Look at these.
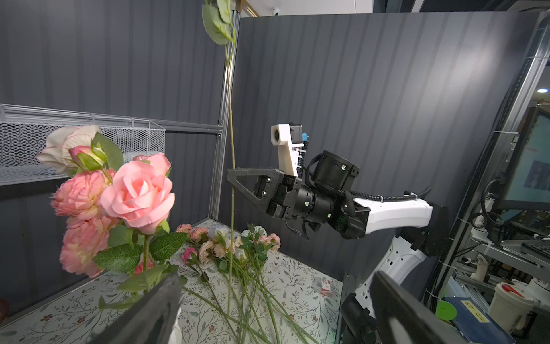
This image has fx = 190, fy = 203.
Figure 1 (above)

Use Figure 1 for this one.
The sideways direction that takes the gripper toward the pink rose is left.
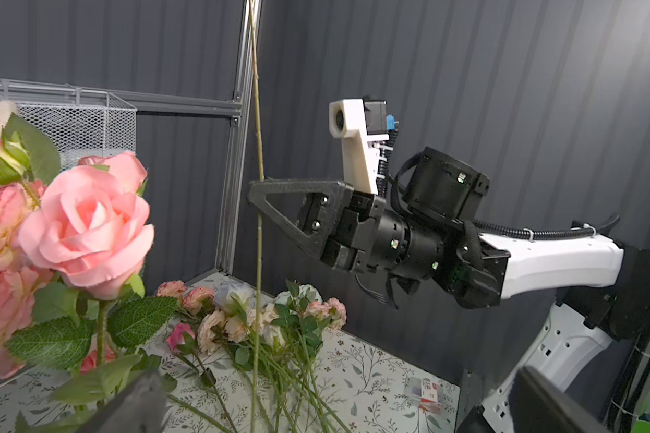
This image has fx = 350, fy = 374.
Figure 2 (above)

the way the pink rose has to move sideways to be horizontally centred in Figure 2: right.
